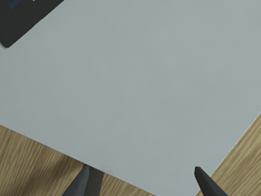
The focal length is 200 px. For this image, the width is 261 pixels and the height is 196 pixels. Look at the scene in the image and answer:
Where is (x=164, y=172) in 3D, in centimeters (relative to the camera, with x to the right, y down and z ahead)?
(3.2, 7.0, 18.4)

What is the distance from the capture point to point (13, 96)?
0.164m

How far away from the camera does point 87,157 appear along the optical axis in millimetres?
180

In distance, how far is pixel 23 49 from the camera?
15.3cm

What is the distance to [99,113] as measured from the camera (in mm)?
167

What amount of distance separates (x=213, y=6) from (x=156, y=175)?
15.0cm

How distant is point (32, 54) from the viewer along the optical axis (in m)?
0.154

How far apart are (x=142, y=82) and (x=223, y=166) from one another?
100.5 cm

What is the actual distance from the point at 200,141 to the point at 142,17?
11.5 cm

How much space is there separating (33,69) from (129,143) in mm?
102

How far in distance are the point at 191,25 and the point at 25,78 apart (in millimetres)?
138

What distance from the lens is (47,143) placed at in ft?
0.579

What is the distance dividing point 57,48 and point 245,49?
5.70 inches

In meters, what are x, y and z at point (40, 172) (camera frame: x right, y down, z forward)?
(-0.470, 0.385, 1.006)

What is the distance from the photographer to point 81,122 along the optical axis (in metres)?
0.170

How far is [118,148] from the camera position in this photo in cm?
17.7

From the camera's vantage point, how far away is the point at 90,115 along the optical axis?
16.8 centimetres

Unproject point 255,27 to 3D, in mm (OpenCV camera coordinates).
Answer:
(93, -52, 146)
